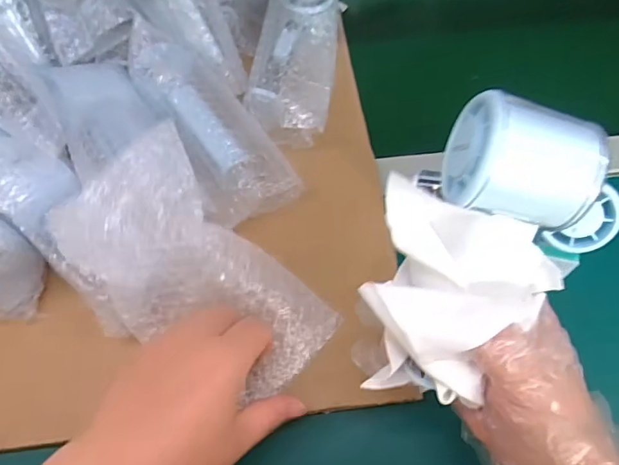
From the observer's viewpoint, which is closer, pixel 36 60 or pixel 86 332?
pixel 86 332

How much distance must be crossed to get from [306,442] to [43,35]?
16.15 inches

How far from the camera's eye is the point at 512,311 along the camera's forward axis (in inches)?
9.62

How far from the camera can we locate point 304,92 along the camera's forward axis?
418 mm

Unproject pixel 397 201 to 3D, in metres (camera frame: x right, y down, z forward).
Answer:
(0.043, -0.015, 0.243)

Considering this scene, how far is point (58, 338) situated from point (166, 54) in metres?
0.255

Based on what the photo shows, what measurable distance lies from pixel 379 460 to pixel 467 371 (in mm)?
160

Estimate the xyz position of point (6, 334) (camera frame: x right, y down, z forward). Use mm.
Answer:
(-228, 77, 374)

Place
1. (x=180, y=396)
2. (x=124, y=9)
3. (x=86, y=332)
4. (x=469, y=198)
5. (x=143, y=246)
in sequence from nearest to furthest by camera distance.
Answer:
(x=469, y=198)
(x=180, y=396)
(x=143, y=246)
(x=86, y=332)
(x=124, y=9)

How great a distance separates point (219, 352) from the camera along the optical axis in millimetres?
283

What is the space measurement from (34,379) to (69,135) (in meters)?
0.188

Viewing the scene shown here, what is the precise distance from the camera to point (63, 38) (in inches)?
17.11

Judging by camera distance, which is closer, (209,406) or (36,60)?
(209,406)

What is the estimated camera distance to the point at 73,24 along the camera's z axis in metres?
0.437

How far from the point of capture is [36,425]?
349 millimetres

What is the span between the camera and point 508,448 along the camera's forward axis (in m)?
0.245

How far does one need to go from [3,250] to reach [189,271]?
5.17 inches

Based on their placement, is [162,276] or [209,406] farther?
[162,276]

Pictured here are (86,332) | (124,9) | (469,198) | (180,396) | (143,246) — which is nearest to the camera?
(469,198)

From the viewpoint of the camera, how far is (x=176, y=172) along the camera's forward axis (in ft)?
1.108

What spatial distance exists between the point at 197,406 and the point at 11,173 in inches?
8.96

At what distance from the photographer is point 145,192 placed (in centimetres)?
32.3

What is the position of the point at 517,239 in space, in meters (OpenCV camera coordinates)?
(0.102, 0.003, 0.245)
